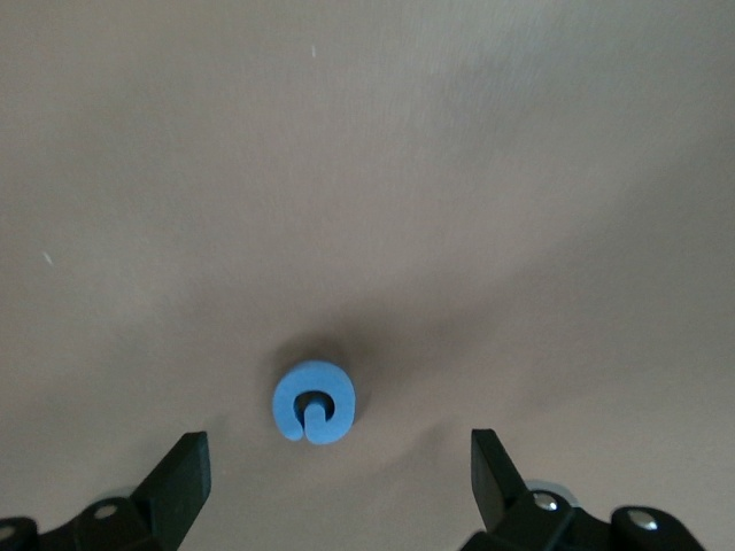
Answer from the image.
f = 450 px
(1) How far must the arm move sideways so the gripper is aligned with the blue C-like letter? Reply in plain English.
Solution: The lateral shift required before the jaws line up with the blue C-like letter is 1.1cm left.
(2) What is the depth value of the blue C-like letter? Reply in plain English.
Solution: The blue C-like letter is at a depth of 16.6cm.
(3) In this wrist-cam shot, should you move up or down to point straight at the blue C-like letter? Reply in plain English.
Solution: In the wrist camera image, pointing straight at the blue C-like letter requires the gripper to move up.
